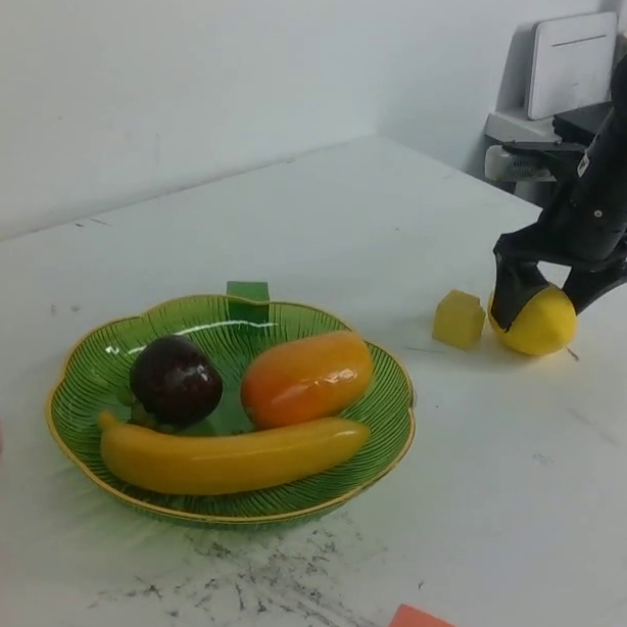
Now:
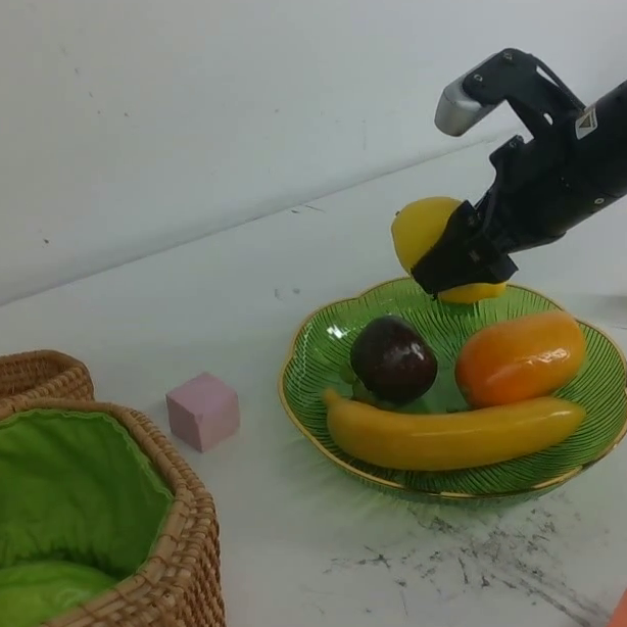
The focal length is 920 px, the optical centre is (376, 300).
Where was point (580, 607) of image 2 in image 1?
[356, 626]
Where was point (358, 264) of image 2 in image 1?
[145, 282]
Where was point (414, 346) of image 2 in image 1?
[197, 367]
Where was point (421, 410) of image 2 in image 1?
[203, 432]
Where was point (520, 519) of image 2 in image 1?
[301, 540]
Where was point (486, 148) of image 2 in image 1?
[286, 169]
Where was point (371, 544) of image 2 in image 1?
[144, 574]
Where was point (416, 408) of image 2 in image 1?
[198, 431]
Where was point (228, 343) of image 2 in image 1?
out of view
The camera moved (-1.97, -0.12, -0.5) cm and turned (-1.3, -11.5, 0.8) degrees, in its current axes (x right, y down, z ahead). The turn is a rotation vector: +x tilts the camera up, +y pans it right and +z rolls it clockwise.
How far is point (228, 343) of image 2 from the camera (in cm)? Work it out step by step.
Same point in image 1: out of view, so can't triangulate
Depth: about 74.9 cm
